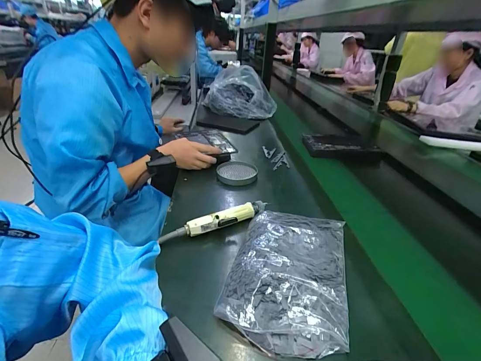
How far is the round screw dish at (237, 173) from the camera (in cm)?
74.9
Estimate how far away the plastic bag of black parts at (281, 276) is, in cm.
44.2
